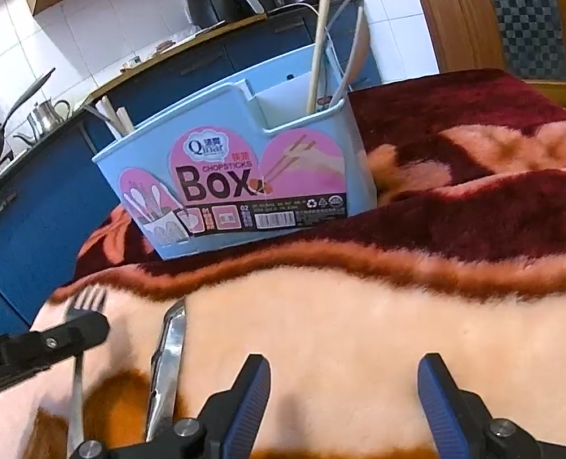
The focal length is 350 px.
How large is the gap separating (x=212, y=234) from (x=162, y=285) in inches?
2.08

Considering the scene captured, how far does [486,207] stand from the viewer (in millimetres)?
161

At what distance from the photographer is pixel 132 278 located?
276mm

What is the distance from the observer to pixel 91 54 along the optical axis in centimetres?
104.8

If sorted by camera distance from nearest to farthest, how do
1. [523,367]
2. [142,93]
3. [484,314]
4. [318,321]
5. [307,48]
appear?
[523,367]
[484,314]
[318,321]
[307,48]
[142,93]

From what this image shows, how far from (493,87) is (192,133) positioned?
0.320 metres

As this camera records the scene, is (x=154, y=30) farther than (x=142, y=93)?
Yes

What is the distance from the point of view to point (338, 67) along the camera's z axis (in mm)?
199

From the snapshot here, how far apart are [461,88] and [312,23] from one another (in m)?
0.990

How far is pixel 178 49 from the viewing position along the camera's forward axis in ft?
2.547

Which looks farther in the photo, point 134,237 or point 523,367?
point 134,237

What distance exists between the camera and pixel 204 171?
21.6 cm

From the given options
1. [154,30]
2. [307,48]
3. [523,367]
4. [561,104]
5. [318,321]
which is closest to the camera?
[523,367]

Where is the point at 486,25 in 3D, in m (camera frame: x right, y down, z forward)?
(0.690, -0.792, 0.953)

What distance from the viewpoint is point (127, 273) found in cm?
28.7

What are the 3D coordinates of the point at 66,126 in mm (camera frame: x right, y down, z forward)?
(-490, -242, 642)

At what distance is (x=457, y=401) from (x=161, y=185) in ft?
0.711

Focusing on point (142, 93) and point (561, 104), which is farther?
point (561, 104)

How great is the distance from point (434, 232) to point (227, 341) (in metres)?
0.120

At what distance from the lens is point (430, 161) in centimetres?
23.7

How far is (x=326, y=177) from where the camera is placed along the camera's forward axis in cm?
20.5

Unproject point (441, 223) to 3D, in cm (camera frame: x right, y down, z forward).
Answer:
(8.2, -0.5, 16.8)

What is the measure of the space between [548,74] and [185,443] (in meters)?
1.451
